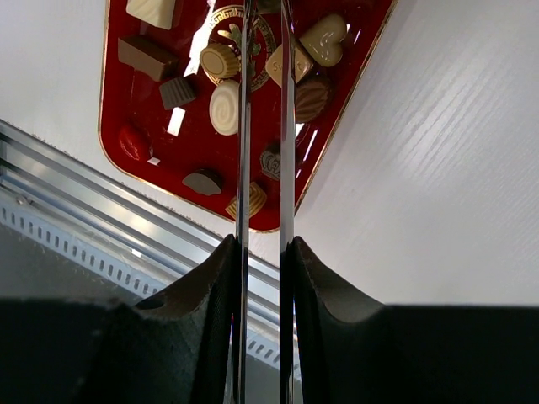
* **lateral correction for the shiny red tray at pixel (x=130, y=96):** left: 10.7 cm
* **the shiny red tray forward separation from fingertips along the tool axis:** 14.2 cm
